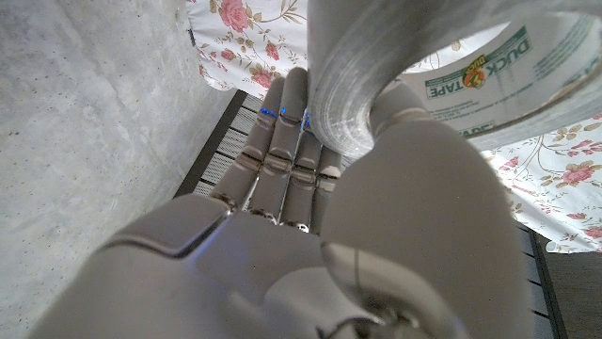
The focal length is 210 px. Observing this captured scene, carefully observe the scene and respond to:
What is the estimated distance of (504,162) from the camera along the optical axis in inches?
23.24

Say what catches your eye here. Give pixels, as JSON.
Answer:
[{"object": "printed core", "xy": [498, 70]}]

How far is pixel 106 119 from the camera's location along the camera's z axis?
2.019ft

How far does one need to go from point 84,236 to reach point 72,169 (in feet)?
0.80

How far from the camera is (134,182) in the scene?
32.36 inches

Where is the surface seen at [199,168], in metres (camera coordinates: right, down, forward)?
(-0.645, -0.050, 1.283)

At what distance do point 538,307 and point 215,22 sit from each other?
101.86 inches

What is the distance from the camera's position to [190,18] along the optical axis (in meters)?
0.59

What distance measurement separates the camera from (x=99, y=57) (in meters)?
0.53

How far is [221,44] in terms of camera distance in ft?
2.03

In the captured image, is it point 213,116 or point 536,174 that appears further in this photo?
point 213,116

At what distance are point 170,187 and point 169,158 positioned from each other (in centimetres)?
18.3

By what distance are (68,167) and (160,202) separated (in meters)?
0.55

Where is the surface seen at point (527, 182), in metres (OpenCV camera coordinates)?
(0.658, 0.014, 0.619)

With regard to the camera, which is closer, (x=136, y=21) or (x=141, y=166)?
(x=136, y=21)

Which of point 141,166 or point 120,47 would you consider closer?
point 120,47

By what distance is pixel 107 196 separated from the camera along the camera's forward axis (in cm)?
72.1

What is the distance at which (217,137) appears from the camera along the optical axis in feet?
4.56
